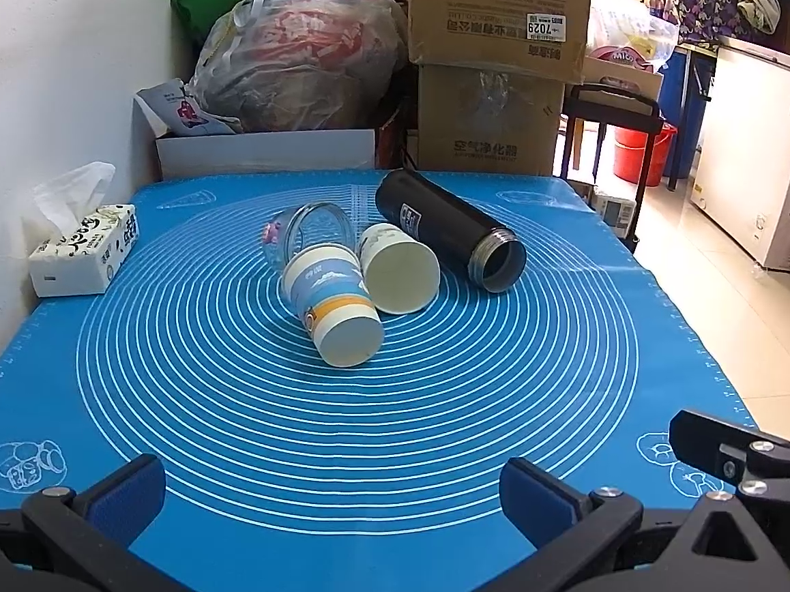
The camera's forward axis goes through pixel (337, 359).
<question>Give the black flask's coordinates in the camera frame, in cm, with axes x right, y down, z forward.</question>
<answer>(12.5, -8.2, 44.5)</answer>
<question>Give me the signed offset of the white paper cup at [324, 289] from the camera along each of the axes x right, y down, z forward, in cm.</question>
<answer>(-1.0, -3.6, 38.5)</answer>
